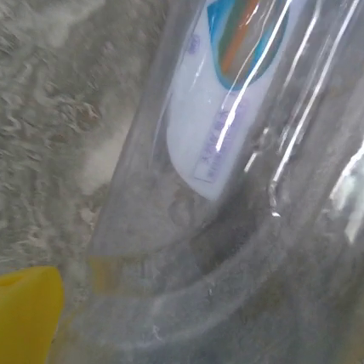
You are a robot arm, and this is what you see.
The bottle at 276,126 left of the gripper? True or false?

False.

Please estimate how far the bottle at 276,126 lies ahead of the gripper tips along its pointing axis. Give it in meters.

0.017 meters.

